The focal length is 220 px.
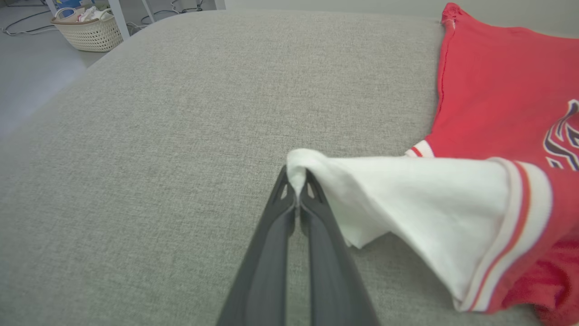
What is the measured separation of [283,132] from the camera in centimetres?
16.7

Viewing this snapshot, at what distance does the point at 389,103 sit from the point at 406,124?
25 millimetres

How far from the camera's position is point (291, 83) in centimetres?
20.3

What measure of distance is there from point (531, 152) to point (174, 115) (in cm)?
26.2

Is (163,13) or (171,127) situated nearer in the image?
(171,127)

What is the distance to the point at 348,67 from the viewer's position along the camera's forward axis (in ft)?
0.71

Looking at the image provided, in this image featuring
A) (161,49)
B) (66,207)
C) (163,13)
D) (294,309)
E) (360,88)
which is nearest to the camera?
(294,309)

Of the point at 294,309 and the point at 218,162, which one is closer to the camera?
the point at 294,309

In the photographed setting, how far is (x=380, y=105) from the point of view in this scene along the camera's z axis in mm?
180

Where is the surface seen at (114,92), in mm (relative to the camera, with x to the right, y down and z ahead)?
(-174, -63, 215)

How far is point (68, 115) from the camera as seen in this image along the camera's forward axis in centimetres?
20.0

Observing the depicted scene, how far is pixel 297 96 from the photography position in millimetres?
191

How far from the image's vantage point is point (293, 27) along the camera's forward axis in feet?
0.92

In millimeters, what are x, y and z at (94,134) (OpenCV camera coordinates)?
(-161, -18, 178)

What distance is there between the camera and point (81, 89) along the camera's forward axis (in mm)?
231

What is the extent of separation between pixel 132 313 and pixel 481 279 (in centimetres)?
17.0

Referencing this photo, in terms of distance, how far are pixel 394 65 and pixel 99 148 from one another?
0.886 feet
